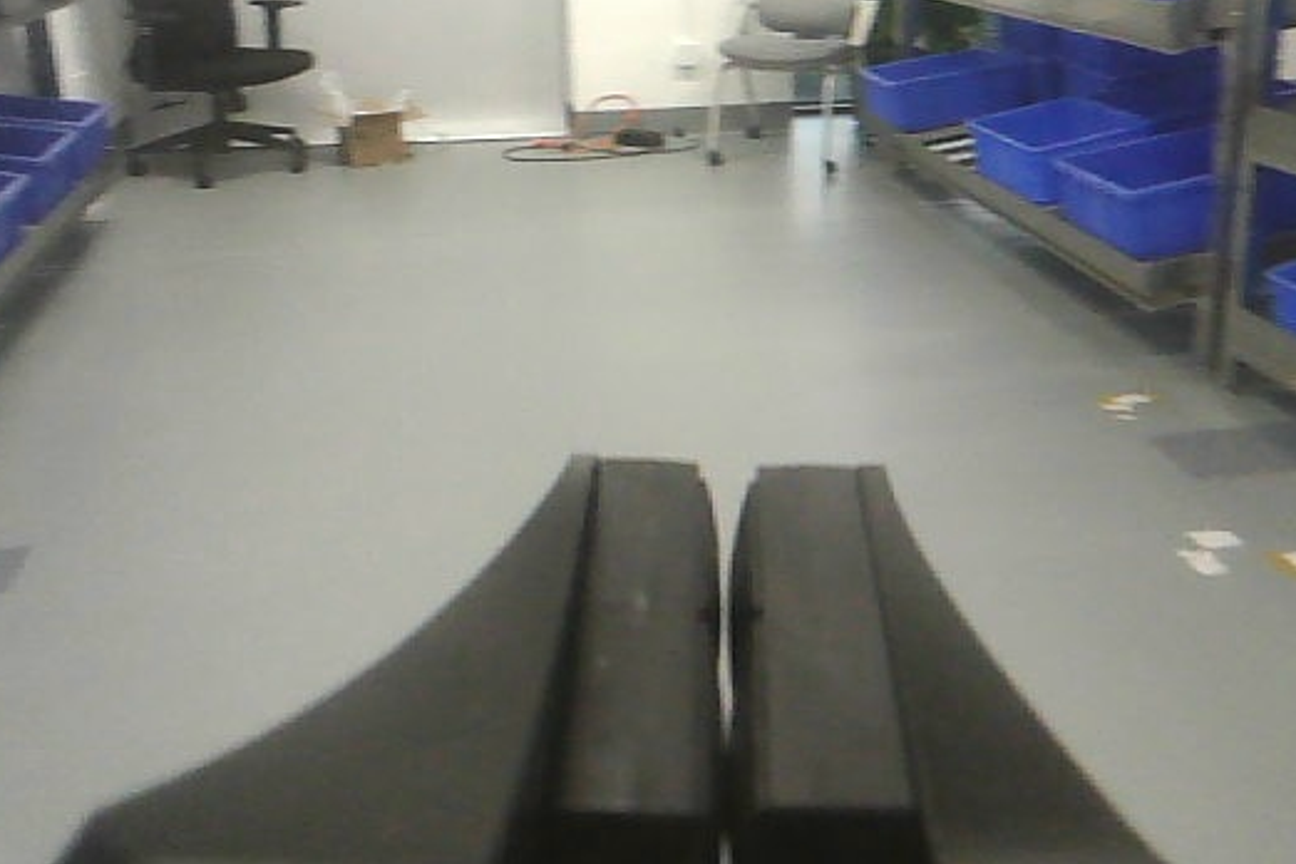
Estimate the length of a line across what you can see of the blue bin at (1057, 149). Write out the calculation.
Physical size ≈ 42.3 cm
Edge pixels: (976, 168), (1148, 130)
Apparent size = √((1148 - 976)² + (168 - 130)²) = 176 px
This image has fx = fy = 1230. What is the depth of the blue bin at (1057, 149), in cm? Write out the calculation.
Depth = focal length × physical size / apparent size = 1230 × 42.3 / 176 = 295.6 cm
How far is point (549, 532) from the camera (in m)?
0.099
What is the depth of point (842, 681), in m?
0.080
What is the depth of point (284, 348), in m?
2.766
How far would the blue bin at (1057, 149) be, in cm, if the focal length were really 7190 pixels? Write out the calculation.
Depth = focal length × physical size / apparent size = 7190 × 42.3 / 176 = 1728.1 cm
